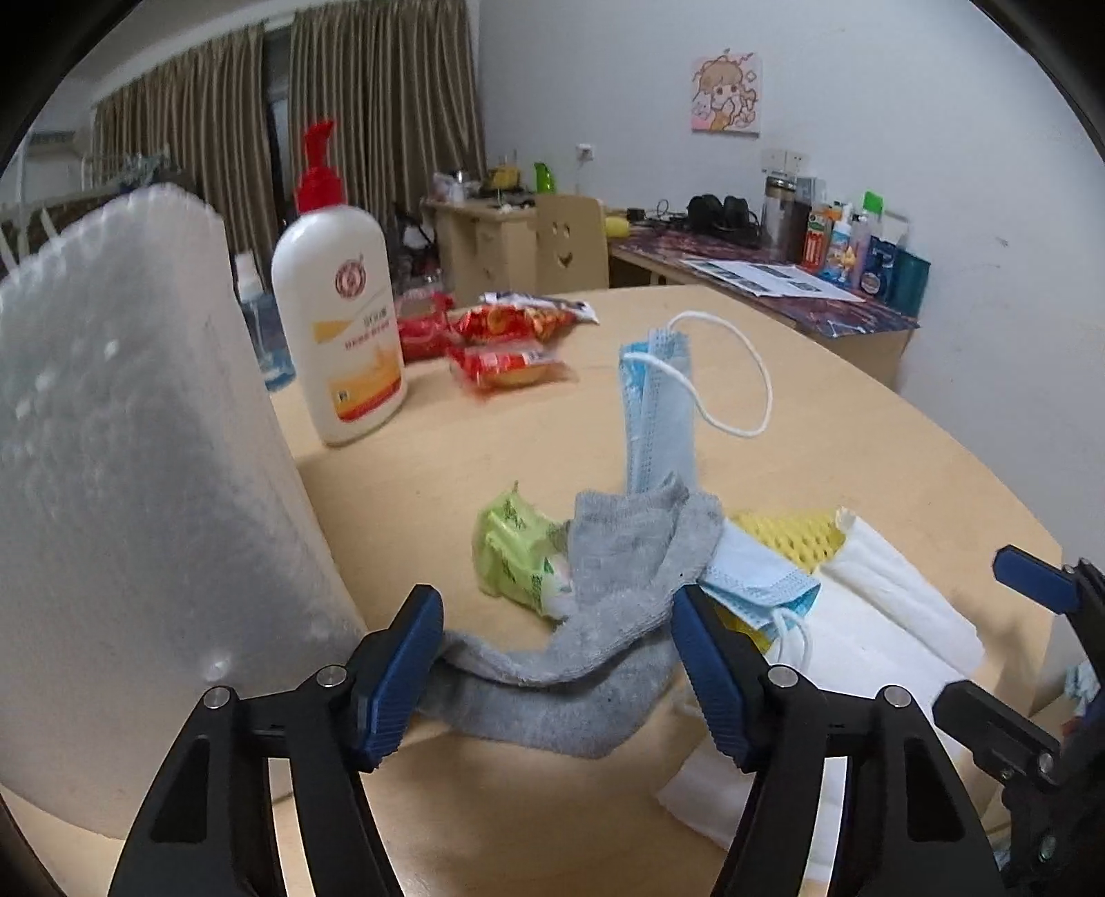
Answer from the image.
Point to a flat blue face mask, then give the depth in inches. Not visible? Then just say "unknown". -> x=760, y=580, 5.3 inches
Point to the lotion pump bottle, then give the depth in inches. Not visible? Then just say "unknown". -> x=342, y=332, 8.3 inches
Can you see a grey sock? Write 1 for yes and 0 for no. -> 1
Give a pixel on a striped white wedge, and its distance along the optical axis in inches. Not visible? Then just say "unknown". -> unknown
